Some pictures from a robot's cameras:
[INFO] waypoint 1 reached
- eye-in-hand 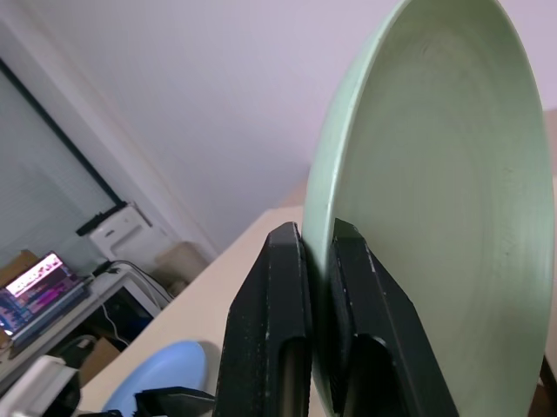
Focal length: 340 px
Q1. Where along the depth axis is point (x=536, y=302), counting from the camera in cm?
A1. approx. 17.3 cm

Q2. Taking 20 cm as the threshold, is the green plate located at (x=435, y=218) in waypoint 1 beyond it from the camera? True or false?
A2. false

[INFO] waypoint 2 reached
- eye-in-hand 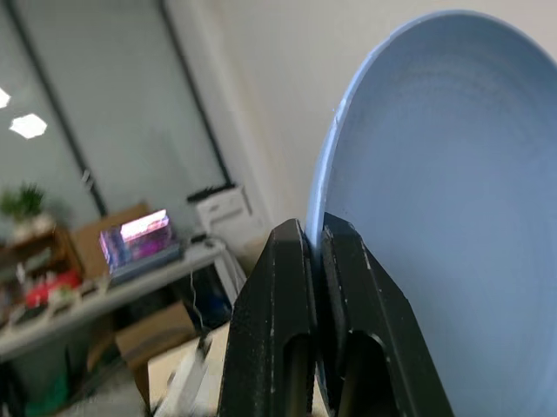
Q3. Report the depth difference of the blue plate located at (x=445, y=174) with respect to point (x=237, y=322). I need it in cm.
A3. approx. 8.0 cm

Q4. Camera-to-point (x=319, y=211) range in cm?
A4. approx. 8.3 cm

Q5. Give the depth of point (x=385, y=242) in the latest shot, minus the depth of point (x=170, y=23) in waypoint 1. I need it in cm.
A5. -77.6 cm

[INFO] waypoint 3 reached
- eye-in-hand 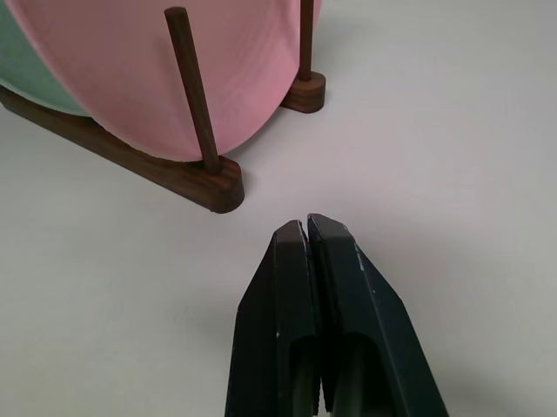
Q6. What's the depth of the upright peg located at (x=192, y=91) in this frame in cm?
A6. approx. 14.7 cm

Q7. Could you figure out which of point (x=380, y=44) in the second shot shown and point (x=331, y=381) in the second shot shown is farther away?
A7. point (x=380, y=44) in the second shot shown

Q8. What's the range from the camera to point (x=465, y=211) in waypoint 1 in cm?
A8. approx. 16.7 cm

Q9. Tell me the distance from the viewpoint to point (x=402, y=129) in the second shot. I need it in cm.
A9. approx. 13.0 cm

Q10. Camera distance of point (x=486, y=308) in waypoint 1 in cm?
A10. approx. 17.2 cm

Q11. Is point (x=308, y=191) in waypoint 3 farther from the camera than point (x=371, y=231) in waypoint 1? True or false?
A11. true

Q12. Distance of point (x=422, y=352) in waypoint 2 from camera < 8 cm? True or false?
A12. true

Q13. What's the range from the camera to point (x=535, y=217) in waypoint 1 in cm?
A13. approx. 18.1 cm

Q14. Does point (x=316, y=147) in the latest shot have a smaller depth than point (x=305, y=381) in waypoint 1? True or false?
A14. false

